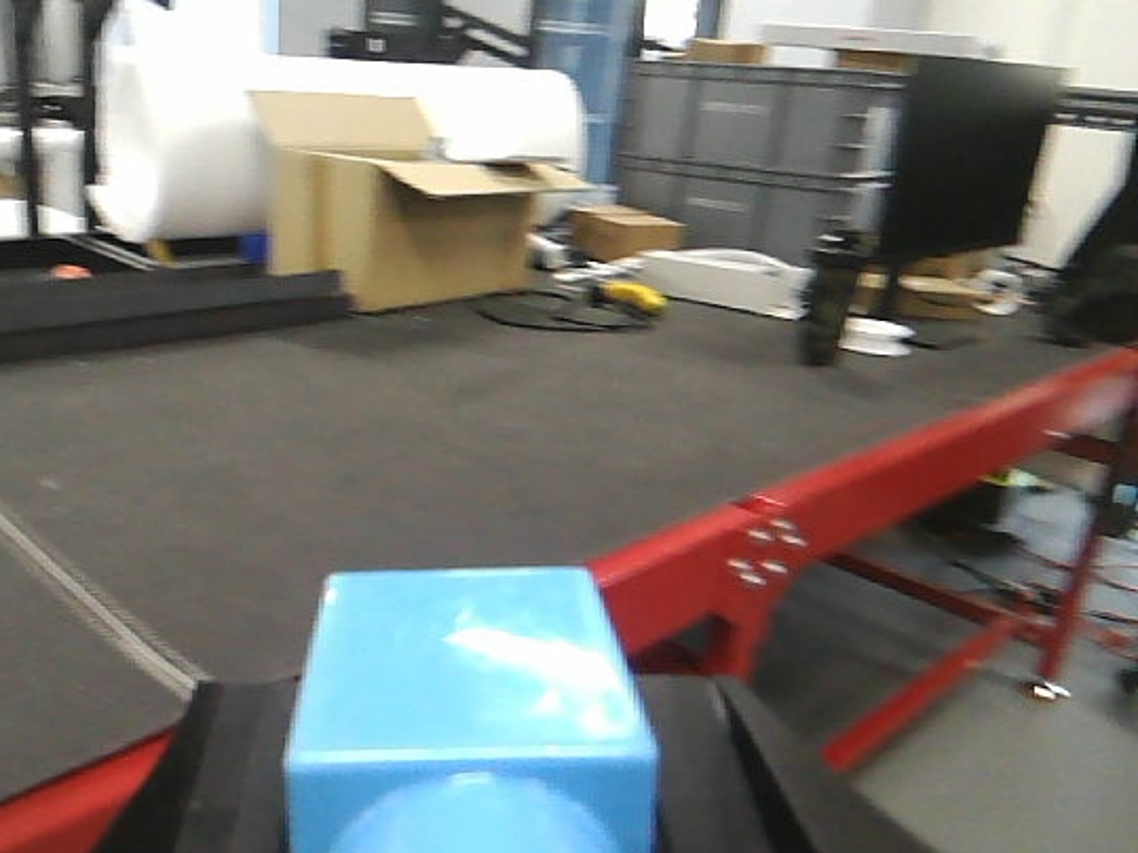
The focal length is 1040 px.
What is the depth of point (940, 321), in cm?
209.8
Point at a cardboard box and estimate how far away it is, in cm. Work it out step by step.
Location: (416, 231)
Opposite edges: (415, 302), (421, 108)
Size in pixels = √((421 − 415)² + (302 − 108)²) = 194 px
Physical size ≈ 37.2 cm
Depth = focal length × physical size ÷ size in pixels = 1040 × 37.2 ÷ 194 = 199.4 cm
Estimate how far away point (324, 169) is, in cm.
183.9
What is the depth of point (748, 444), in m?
1.355
